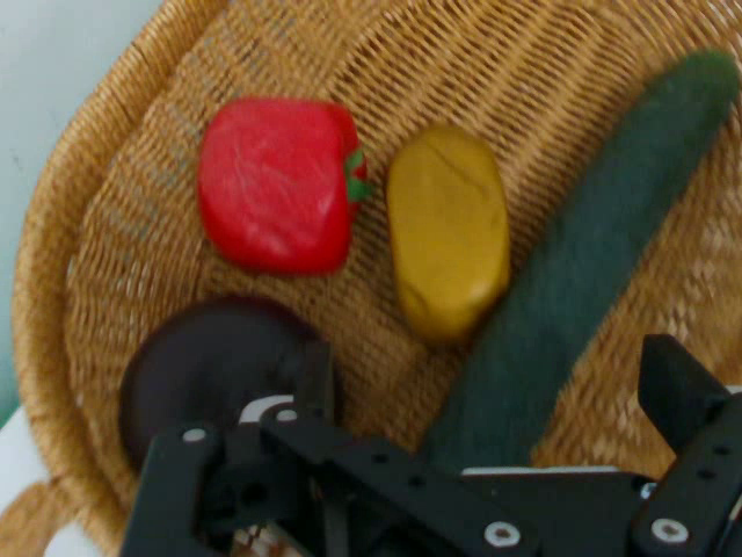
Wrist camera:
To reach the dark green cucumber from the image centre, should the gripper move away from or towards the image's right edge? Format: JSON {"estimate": "towards"}
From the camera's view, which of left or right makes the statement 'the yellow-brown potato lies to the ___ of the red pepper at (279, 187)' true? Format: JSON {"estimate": "right"}
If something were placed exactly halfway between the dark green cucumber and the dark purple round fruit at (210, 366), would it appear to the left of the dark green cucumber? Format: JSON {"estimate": "yes"}
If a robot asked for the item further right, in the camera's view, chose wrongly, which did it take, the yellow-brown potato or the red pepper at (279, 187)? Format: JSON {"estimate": "the red pepper"}
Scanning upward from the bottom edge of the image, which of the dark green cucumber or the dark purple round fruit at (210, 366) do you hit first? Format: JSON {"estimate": "the dark purple round fruit"}
